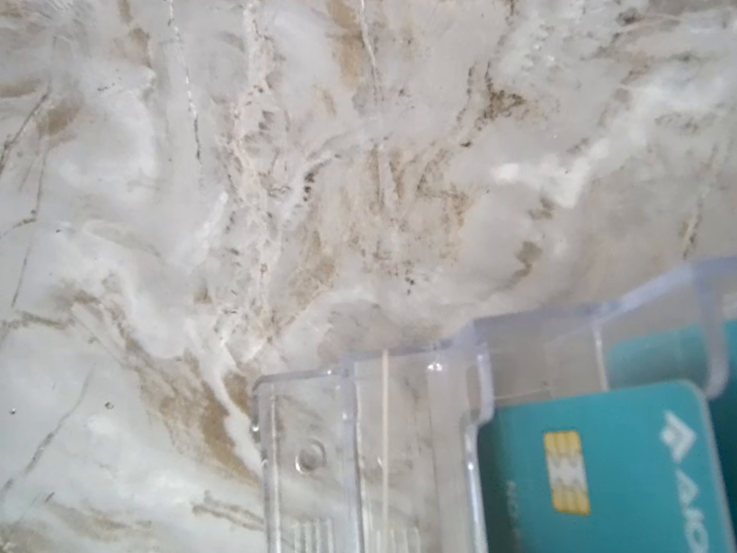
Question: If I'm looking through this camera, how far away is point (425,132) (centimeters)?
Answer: 18.2

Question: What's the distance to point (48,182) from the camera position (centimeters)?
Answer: 19.4

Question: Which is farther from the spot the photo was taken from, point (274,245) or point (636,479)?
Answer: point (274,245)

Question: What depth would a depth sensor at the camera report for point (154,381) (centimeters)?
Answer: 17.5

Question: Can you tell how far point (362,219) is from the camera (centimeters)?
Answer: 17.8

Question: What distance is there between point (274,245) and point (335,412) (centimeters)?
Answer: 4.9

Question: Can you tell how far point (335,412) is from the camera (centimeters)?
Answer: 16.7

